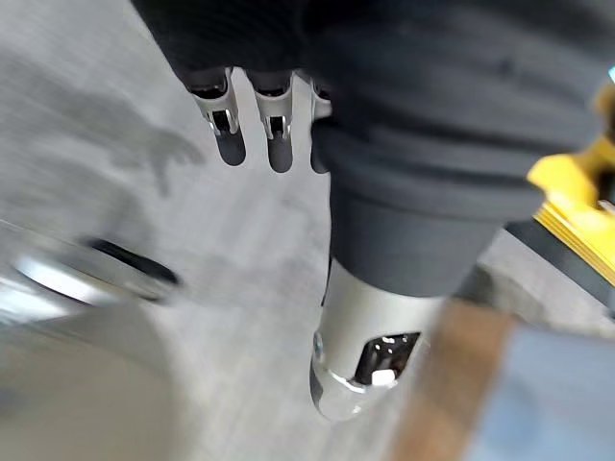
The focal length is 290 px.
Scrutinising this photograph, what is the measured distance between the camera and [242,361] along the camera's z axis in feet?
1.924

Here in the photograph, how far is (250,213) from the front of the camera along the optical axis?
584mm

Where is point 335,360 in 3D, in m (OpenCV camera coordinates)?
(0.008, 0.045, 0.108)

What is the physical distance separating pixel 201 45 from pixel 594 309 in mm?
1379

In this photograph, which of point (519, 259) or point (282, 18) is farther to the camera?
point (519, 259)

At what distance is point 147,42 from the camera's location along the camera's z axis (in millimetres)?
506

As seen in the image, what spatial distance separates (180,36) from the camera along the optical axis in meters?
0.080

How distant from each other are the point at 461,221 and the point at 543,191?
0.77 inches

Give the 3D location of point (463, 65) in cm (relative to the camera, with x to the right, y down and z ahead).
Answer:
(2.4, -2.8, 4.8)

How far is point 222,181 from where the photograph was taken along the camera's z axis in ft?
1.843

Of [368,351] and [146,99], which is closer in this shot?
[368,351]

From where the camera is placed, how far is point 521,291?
0.840 metres

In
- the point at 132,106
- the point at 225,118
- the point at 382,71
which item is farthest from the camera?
the point at 132,106

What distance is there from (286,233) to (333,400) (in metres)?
0.499

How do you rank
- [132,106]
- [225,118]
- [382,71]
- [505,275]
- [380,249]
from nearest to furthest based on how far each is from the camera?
[382,71]
[380,249]
[225,118]
[132,106]
[505,275]

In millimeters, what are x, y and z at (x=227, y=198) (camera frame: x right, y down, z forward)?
(-172, -78, 566)

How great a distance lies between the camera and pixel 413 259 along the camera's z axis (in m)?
0.073

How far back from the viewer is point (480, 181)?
2.38 inches

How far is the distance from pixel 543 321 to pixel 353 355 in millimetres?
1054

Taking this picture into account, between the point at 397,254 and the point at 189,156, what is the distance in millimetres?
551

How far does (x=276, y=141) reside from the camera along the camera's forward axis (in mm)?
174

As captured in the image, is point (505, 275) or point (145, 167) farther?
point (505, 275)

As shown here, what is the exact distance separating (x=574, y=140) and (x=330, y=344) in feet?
0.291
